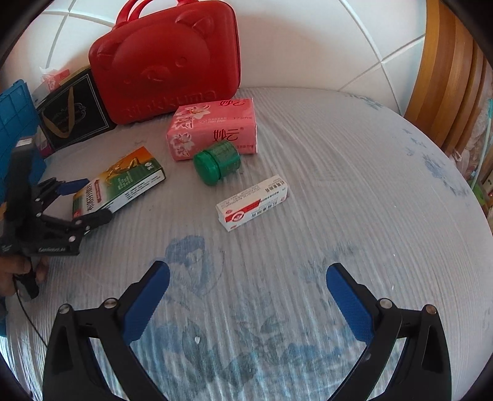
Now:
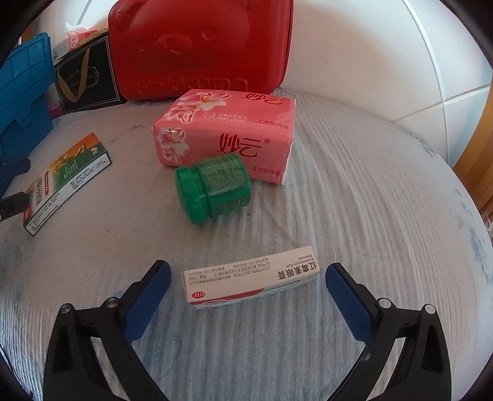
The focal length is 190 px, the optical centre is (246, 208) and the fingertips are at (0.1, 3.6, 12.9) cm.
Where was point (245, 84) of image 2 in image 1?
[213, 94]
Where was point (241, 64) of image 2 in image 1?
[208, 80]
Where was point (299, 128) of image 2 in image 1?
[259, 115]
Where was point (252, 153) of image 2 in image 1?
[234, 137]
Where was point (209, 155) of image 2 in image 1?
[208, 145]
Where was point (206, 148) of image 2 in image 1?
[205, 141]
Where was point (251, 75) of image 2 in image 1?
[217, 86]
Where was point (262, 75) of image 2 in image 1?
[224, 84]
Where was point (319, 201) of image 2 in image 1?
[282, 156]
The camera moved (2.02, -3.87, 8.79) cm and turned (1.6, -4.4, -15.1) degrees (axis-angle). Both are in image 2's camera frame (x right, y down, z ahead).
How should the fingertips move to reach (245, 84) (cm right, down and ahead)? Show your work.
Same point in image 1: (213, 94)
Lens distortion: too large to triangulate
Depth ≈ 22.3 cm
Right of the camera ≈ -0.2 cm
Down from the camera ≈ -17.3 cm
From the fingertips = (right, down, depth) - fingertips = (-0.2, -17.3, 22.3) - (0.1, 3.6, 12.9) = (-0.3, -20.9, 9.4) cm
Would closing now pinch that exact spot? no
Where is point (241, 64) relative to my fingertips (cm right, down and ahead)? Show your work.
Same point in image 1: (208, 80)
Lens distortion: too large to triangulate
Depth ≈ 19.6 cm
Right of the camera ≈ -0.6 cm
Down from the camera ≈ -18.9 cm
From the fingertips = (right, down, depth) - fingertips = (-0.6, -18.9, 19.6) - (0.1, 3.6, 12.9) = (-0.7, -22.5, 6.7) cm
Would closing now pinch that exact spot? no
